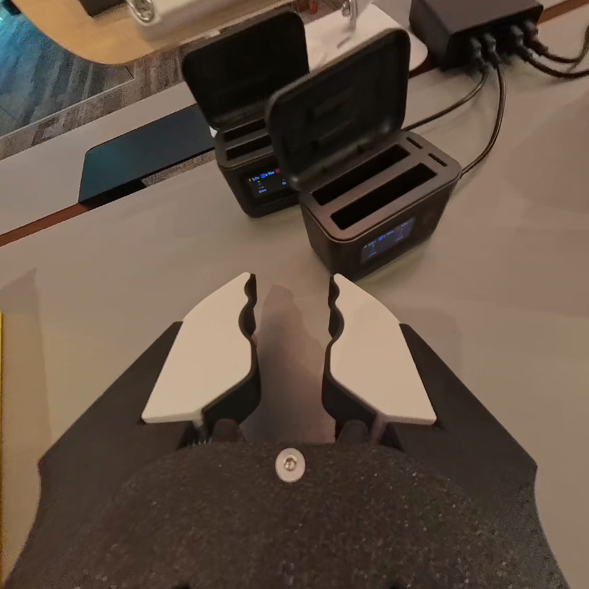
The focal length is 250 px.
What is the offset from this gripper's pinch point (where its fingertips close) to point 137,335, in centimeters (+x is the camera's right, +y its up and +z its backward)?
(-11.4, -3.9, -3.7)

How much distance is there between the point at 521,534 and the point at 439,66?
0.323 meters

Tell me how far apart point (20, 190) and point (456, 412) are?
467mm

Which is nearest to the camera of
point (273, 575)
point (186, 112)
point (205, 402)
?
point (273, 575)

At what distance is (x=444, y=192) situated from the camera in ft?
0.405

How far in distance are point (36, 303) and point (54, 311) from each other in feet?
0.084

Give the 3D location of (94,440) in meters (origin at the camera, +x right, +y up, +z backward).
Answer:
(-0.045, -0.033, -0.056)

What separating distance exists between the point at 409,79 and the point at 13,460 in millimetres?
429

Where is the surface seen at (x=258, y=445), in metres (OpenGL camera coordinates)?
(-0.008, -0.032, -0.052)

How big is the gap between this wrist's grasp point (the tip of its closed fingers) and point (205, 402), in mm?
91

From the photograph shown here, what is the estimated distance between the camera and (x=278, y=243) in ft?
0.617

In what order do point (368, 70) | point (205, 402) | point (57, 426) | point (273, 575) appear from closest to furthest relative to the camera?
point (273, 575) → point (205, 402) → point (368, 70) → point (57, 426)

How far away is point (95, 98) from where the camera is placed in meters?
1.982

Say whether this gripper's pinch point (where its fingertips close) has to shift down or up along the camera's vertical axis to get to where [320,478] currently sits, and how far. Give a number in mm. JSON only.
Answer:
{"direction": "down", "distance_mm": 45}

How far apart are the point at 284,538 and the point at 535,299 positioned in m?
0.169

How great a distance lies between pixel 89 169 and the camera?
0.284 metres

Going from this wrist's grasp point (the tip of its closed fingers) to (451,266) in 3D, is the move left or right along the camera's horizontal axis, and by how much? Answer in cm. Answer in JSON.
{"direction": "right", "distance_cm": 9.8}

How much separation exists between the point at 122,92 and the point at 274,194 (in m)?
2.656

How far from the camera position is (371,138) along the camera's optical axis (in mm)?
146

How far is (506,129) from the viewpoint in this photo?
0.606 feet

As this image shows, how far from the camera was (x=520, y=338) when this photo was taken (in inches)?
5.12

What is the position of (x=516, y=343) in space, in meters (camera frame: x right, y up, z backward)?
(0.116, -0.025, -0.129)

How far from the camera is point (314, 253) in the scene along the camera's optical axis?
17.7 centimetres

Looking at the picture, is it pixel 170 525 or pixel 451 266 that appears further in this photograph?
pixel 451 266

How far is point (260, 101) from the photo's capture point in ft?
0.576

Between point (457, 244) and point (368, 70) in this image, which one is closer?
point (368, 70)
